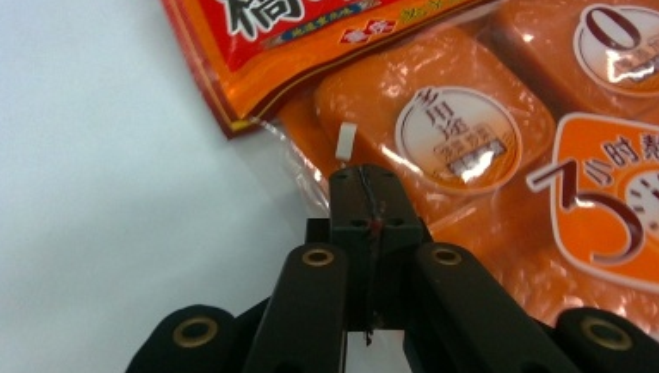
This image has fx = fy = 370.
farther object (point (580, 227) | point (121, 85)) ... point (121, 85)
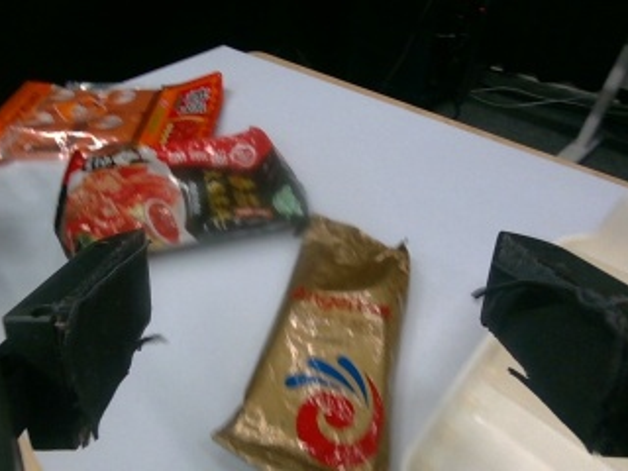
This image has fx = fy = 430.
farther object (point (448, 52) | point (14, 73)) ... point (448, 52)
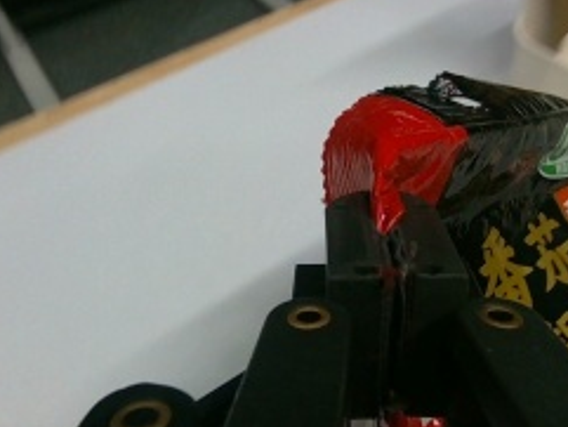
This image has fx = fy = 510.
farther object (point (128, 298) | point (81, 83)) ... point (81, 83)
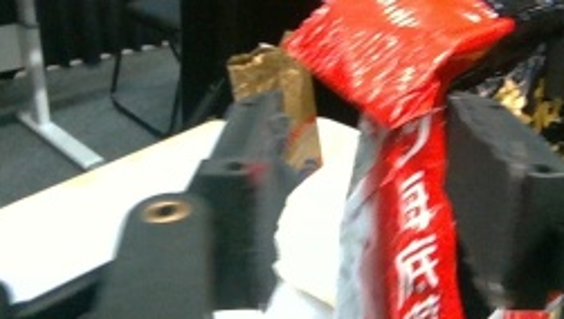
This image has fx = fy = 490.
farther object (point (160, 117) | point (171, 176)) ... point (160, 117)
